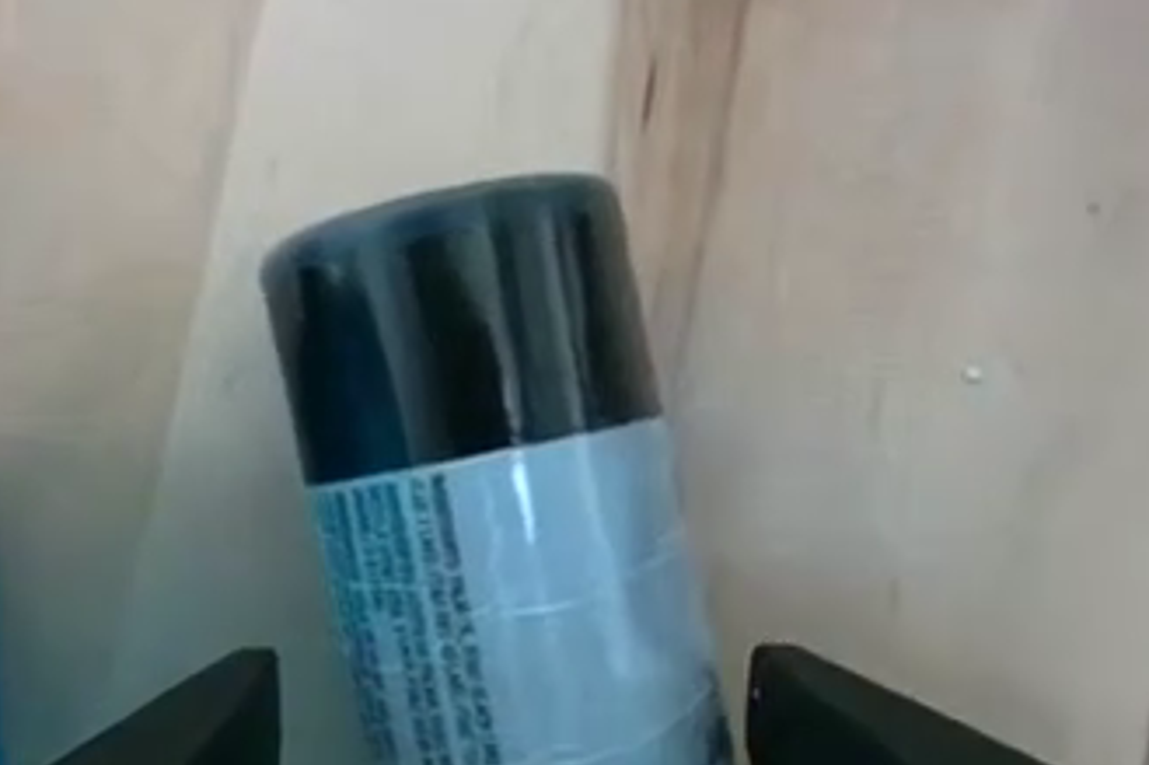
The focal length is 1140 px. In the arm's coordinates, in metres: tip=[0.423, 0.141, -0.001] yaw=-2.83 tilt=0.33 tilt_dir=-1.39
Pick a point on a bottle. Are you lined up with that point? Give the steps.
Bottle: at (452, 298)
Spot straight below the gripper: (523, 685)
Offset right in the image ≈ -0.008 m
Offset up in the image ≈ 0.034 m
Image right, in the arm's axes = (cos(yaw), sin(yaw)) = (cos(-2.83), sin(-2.83)) = (-0.952, -0.307)
Image up, in the arm's axes = (-sin(yaw), cos(yaw)) = (0.307, -0.952)
Move = offset right * image right + offset up * image up = -0.008 * (-0.952, -0.307) + 0.034 * (0.307, -0.952) = (0.018, -0.030) m
Target = tip + move = (0.423, 0.141) + (0.018, -0.030) = (0.441, 0.111) m
Length of the move = sqrt(0.018^2 + (-0.030)^2) = 0.035 m
Lined up (within 0.02 m)? 0.035 >= 0.02, so no
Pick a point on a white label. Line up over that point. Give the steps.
White label: at (504, 553)
Spot straight below the gripper: (523, 685)
Offset right in the image ≈ -0.005 m
Offset up in the image ≈ 0.015 m
Image right, in the arm's axes = (cos(yaw), sin(yaw)) = (cos(-2.83), sin(-2.83)) = (-0.952, -0.307)
Image up, in the arm's axes = (-sin(yaw), cos(yaw)) = (0.307, -0.952)
Move = offset right * image right + offset up * image up = -0.005 * (-0.952, -0.307) + 0.015 * (0.307, -0.952) = (0.009, -0.013) m
Target = tip + move = (0.423, 0.141) + (0.009, -0.013) = (0.432, 0.128) m
Length of the move = sqrt(0.009^2 + (-0.013)^2) = 0.016 m
Lined up before moving (within 0.02 m)? 0.016 < 0.02, so yes
